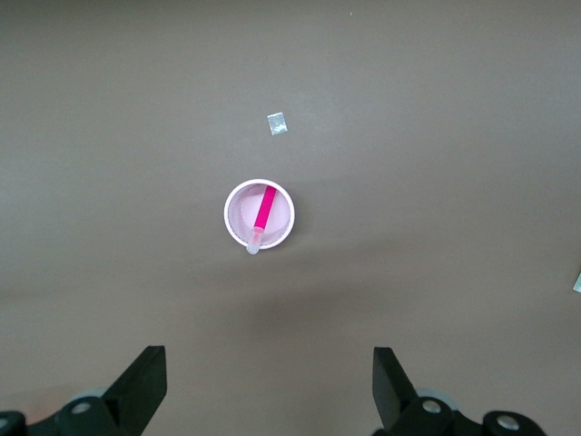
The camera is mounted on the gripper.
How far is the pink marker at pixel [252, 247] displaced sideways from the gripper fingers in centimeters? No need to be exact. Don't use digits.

left: four centimetres

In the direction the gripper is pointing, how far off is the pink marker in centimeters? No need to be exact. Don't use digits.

twenty-eight centimetres

